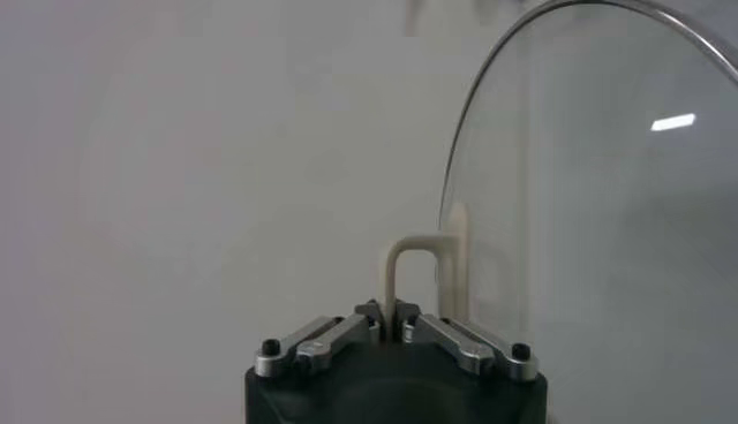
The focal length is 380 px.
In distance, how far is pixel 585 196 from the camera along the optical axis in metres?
0.394

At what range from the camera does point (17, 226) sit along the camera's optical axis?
0.606 metres

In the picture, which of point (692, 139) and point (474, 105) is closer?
point (692, 139)

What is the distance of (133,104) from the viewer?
593mm

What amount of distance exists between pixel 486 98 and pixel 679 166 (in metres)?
0.329

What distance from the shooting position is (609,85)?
348 mm

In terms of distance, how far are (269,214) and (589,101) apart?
0.446 metres

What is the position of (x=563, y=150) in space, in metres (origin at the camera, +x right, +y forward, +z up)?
(0.224, 0.440, 0.073)

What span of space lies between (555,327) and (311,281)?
1.119 ft

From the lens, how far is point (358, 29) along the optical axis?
57.4 centimetres

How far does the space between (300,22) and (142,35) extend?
0.826 ft

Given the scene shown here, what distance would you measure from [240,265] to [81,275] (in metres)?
0.263

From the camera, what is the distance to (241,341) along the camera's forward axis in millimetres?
593

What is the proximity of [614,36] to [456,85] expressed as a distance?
0.246 metres

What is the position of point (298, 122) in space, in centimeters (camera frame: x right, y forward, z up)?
(-11.1, 58.1, 13.9)

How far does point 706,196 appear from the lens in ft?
0.802

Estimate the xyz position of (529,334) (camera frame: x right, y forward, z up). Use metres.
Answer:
(0.228, 0.542, -0.174)

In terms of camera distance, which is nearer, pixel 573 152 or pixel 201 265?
pixel 573 152

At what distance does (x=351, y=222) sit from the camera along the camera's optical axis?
0.579 metres

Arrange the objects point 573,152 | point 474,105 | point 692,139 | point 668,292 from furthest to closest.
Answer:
point 474,105, point 573,152, point 668,292, point 692,139

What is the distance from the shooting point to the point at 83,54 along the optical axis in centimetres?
59.7

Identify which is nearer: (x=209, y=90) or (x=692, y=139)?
(x=692, y=139)

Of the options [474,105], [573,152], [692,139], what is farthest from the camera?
[474,105]
